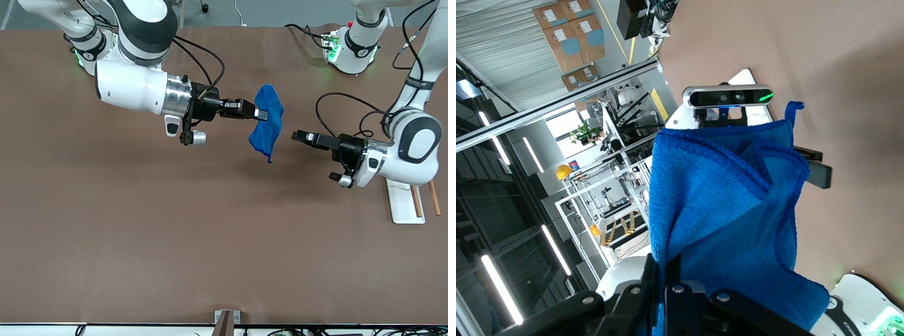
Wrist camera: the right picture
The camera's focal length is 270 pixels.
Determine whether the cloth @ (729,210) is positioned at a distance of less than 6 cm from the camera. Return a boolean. false
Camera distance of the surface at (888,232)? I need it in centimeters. about 56.0 cm
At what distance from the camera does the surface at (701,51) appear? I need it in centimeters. about 87.0 cm
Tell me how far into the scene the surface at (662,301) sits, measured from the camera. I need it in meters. about 0.143 m
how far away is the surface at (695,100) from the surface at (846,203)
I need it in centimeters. about 49.2 cm
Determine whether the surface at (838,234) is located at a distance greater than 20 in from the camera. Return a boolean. true
